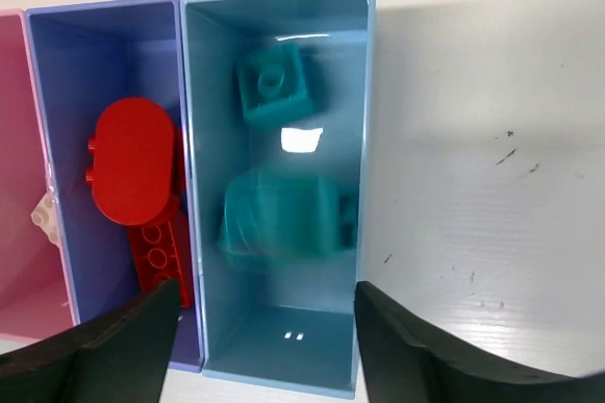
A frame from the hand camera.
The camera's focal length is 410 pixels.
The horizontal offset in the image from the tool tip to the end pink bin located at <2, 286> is 16.8 cm left.
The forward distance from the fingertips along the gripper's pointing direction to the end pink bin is 5.6 cm.
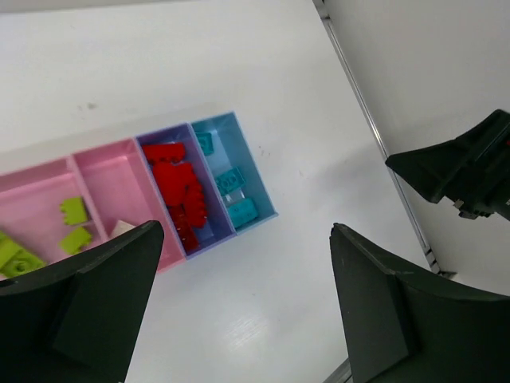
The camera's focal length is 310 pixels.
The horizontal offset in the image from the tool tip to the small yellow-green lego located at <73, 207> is 21.2 cm left.
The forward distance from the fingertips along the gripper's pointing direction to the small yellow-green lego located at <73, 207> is 14.0 cm.
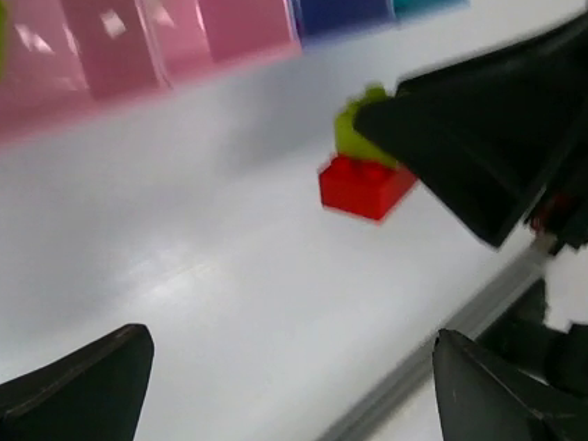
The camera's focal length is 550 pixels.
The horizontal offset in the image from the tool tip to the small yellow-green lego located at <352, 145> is 2.5 cm right.
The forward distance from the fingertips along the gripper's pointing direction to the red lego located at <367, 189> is 9.4 cm.
